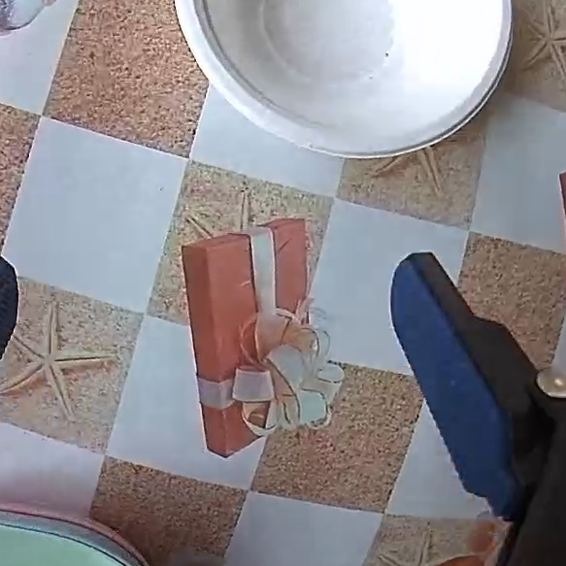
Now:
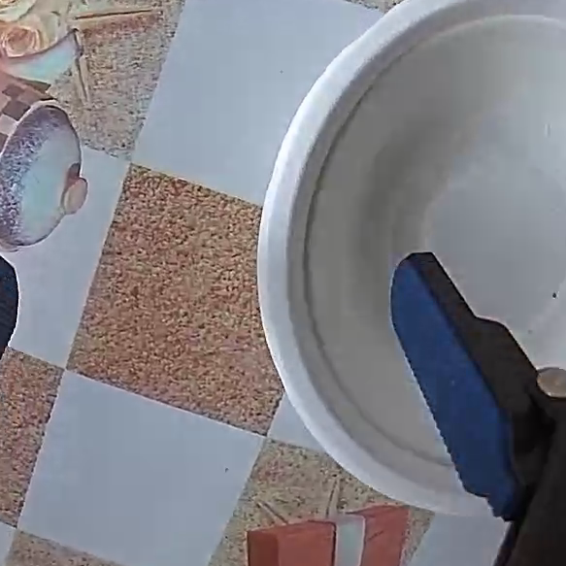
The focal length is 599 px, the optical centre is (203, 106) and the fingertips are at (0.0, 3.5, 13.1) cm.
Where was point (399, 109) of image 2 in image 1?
out of view
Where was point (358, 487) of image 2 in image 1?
[262, 202]
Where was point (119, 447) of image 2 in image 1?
[81, 176]
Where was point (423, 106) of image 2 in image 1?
out of view
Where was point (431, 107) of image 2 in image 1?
out of view
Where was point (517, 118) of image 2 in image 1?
out of view
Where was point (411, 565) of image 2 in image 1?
[317, 276]
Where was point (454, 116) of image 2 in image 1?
out of view
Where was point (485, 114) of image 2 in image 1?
out of view
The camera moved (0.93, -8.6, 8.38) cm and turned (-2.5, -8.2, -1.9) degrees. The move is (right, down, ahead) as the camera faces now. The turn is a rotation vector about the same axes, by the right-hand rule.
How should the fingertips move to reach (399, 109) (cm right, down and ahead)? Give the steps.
In image 1: out of view, so can't triangulate
Depth ≈ 13.9 cm
Right of the camera ≈ 4.7 cm
Down from the camera ≈ 0.1 cm
Offset = (right, down, depth) - fingertips = (4.7, 0.1, 13.9) - (0.0, 3.5, 13.1) = (4.7, -3.4, 0.8) cm
Between the fingers? no
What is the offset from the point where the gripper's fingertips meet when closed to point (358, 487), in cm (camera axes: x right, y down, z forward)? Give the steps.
In image 1: (262, 202)
Lens distortion: too large to triangulate
Depth ≈ 15.0 cm
Right of the camera ≈ 4.7 cm
Down from the camera ≈ 11.5 cm
Offset = (right, down, depth) - fingertips = (4.7, 11.5, 15.0) - (0.0, 3.5, 13.1) = (4.7, 8.0, 1.9) cm
Between the fingers? no
